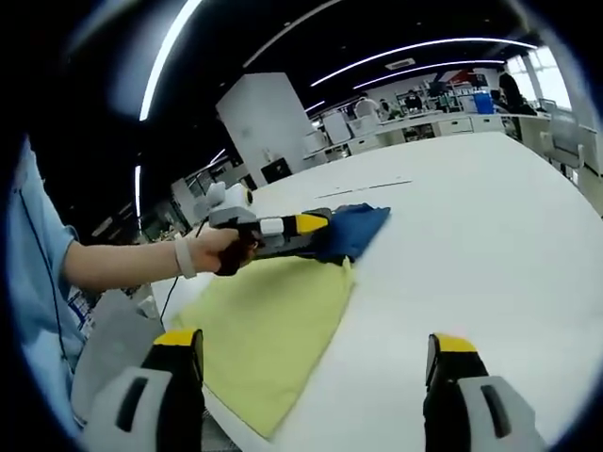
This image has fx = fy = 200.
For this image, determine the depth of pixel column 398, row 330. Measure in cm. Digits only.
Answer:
15.8
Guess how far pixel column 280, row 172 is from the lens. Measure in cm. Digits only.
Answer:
277.9
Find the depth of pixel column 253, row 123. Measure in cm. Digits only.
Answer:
270.9
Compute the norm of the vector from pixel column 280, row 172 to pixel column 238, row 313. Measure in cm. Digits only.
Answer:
275.9
